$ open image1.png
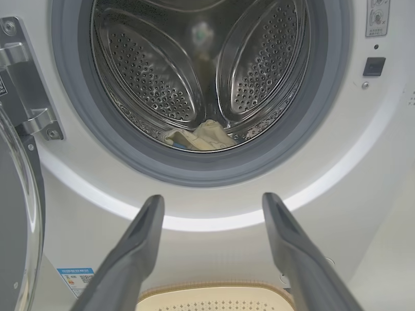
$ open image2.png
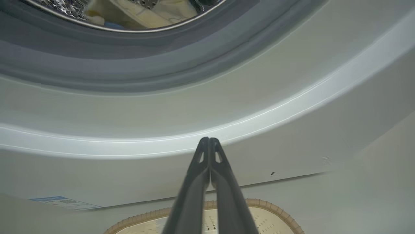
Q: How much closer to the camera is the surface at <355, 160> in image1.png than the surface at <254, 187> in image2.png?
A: 1.9 inches
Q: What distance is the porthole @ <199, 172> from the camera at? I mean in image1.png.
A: about 13.8 inches
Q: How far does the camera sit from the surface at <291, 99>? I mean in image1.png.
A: about 12.4 inches
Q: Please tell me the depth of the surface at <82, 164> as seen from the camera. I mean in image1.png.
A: about 13.4 inches
